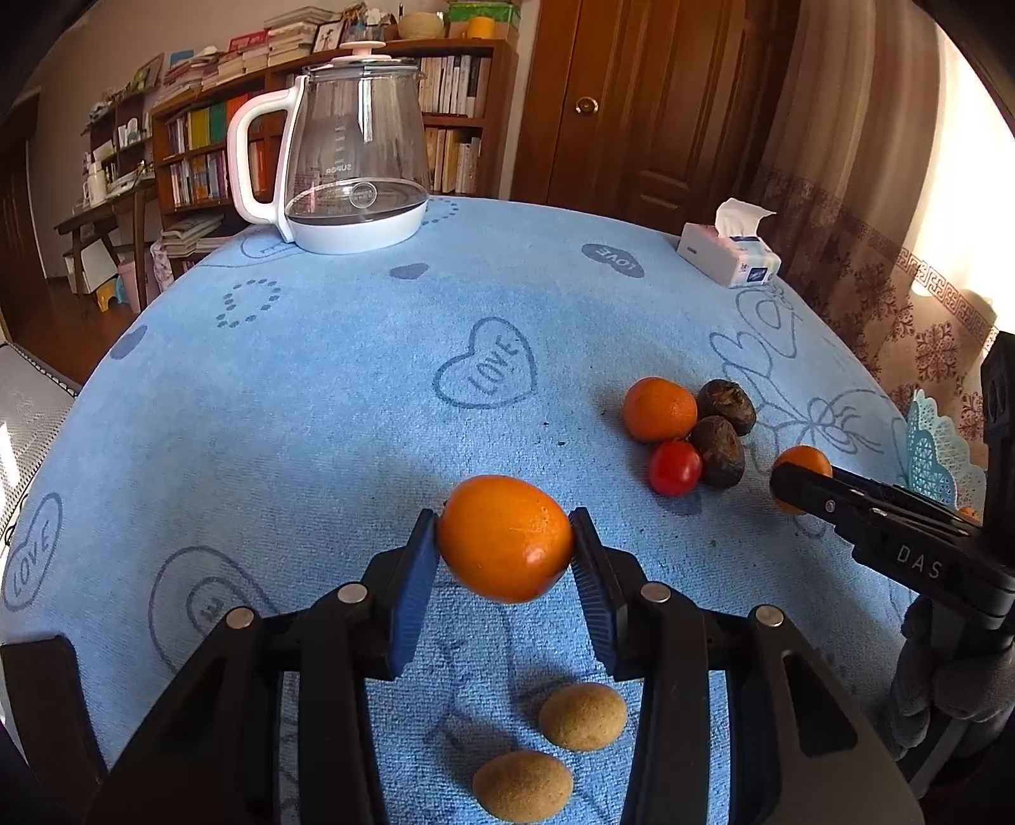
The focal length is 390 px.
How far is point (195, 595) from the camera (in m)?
0.108
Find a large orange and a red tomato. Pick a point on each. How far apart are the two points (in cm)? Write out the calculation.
Large orange: pixel (502, 534), depth ≈ 10.0 cm
Red tomato: pixel (674, 468), depth ≈ 17.2 cm
Difference in the image plane ≈ 8.2 cm
Depth difference = 17.2 − 10.0 = 7.2 cm
Total distance = √(difference in the image plane² + depth difference²) = √(8.2² + 7.2²) = 10.9 cm
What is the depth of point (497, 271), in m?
0.311
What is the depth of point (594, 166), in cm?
110.1
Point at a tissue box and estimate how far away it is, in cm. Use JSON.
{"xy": [734, 262], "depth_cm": 36.7}
